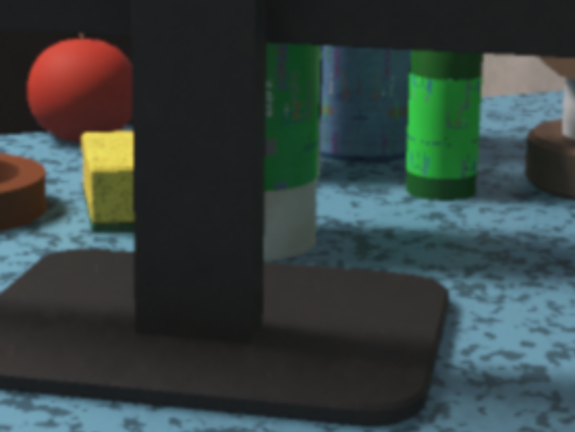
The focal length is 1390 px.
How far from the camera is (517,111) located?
115.6 cm

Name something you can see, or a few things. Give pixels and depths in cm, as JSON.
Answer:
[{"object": "bottle", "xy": [443, 125], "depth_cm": 88.1}]

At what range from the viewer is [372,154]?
3.209ft

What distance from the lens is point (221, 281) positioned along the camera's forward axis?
0.627 meters

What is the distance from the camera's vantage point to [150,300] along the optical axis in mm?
636
